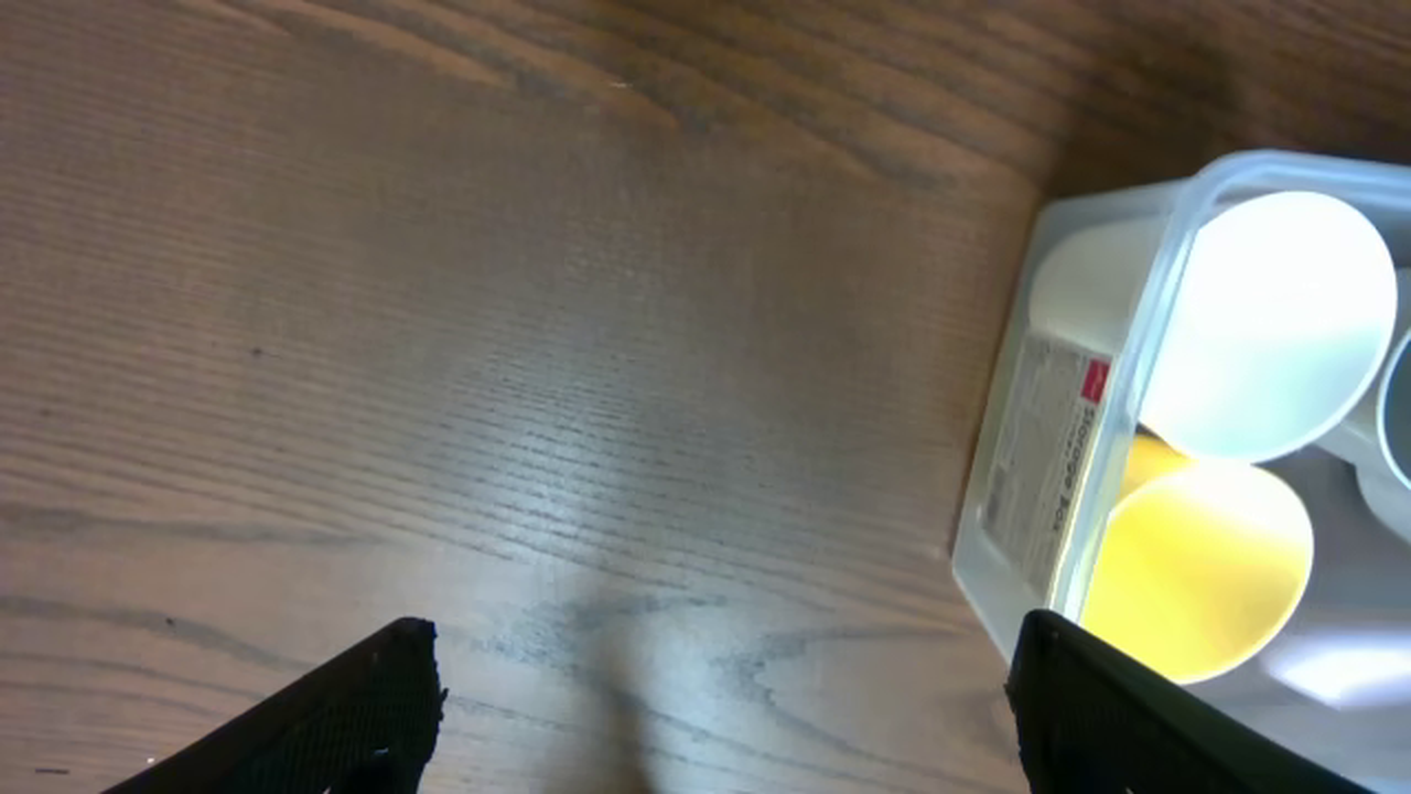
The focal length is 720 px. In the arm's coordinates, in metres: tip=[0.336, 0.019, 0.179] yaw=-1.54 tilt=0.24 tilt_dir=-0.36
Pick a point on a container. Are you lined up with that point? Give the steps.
Container: pixel (1065, 389)
Where the gripper would land: (663, 372)
Gap right in the image: about 0.127 m
Gap up in the image: about 0.006 m (measured parallel to the ground, though from here the point appears below the landing spot)
Image right, in the arm's axes = (cos(yaw), sin(yaw)) = (cos(-1.54), sin(-1.54)) = (0.031, -1.000)
Image up, in the arm's axes = (-sin(yaw), cos(yaw)) = (1.000, 0.031)
Move = gap right * image right + gap up * image up = 0.127 * (0.031, -1.000) + 0.006 * (1.000, 0.031) = (0.010, -0.127) m
Target = tip + move = (0.336, 0.019) + (0.010, -0.127) = (0.346, -0.108) m
Distance to move = sqrt(0.010^2 + (-0.127)^2) = 0.127 m
Lined up (within 0.02 m)? 0.127 >= 0.02, so no
